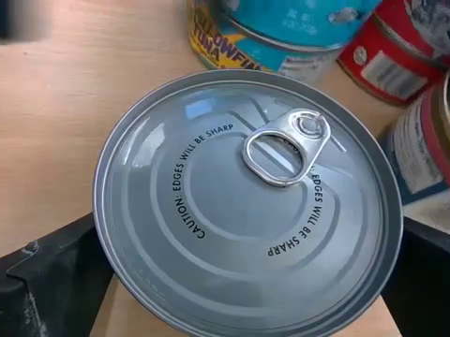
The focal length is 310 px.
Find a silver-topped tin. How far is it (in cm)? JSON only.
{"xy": [251, 257], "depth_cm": 7.4}
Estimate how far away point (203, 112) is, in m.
0.091
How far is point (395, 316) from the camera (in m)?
0.086
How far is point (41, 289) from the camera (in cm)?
6.3
